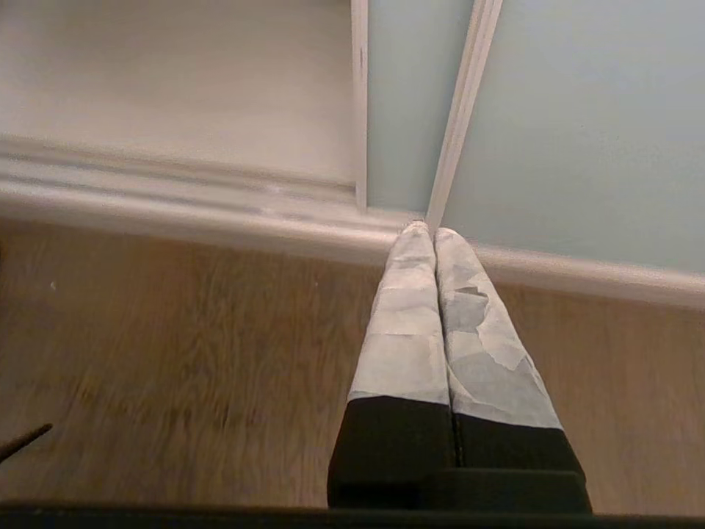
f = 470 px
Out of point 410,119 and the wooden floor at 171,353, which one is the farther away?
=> The wooden floor at 171,353.
